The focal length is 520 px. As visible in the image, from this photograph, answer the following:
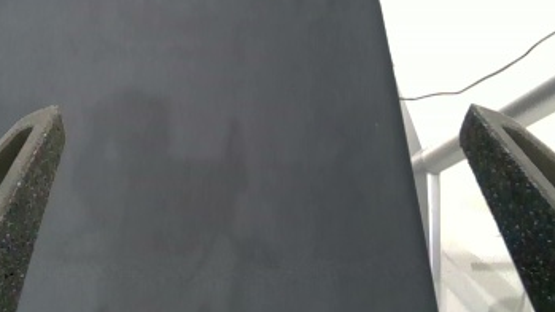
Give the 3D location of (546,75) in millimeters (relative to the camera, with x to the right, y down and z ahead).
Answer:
(390, -119, 805)

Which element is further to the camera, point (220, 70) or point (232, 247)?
point (220, 70)

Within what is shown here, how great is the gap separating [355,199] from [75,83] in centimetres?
24.8

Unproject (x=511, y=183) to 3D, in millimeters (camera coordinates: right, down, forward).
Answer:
(47, 6, 110)

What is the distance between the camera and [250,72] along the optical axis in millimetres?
451

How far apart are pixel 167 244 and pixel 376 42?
0.276 metres

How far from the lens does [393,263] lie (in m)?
0.431

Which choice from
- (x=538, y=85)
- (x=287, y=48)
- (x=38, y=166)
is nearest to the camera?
(x=38, y=166)

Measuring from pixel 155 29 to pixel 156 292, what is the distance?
0.723ft

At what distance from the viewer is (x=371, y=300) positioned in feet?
1.361

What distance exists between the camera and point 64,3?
1.375ft

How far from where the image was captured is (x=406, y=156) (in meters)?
0.469

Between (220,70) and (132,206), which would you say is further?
(220,70)

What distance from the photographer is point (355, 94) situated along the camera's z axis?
0.476 m

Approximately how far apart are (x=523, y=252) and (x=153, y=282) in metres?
0.304

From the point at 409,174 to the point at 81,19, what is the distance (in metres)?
0.311

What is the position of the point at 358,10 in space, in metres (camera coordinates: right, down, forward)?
(0.077, -0.141, 0.511)

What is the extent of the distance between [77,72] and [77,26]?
0.044m

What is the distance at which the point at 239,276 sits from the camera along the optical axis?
0.389 metres

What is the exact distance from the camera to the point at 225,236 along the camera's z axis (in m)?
0.396

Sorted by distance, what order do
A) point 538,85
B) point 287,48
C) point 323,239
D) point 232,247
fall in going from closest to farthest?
point 232,247 < point 323,239 < point 287,48 < point 538,85

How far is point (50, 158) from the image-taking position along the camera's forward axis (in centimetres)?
11.2
